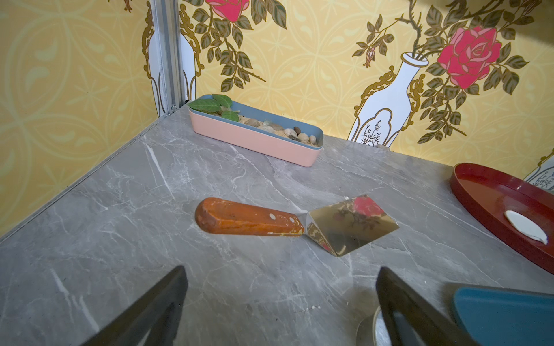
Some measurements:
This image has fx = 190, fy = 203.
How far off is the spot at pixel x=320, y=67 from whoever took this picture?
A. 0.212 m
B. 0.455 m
B. 0.455 m
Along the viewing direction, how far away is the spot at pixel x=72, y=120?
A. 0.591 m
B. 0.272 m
B. 0.272 m
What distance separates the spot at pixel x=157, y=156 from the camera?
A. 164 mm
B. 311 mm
B. 311 mm
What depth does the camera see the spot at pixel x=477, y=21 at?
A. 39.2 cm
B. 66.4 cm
A. 39.2 cm
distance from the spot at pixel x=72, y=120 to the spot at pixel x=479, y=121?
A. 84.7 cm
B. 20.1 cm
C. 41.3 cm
A. 84.7 cm
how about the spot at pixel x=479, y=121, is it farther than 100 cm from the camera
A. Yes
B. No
B. No
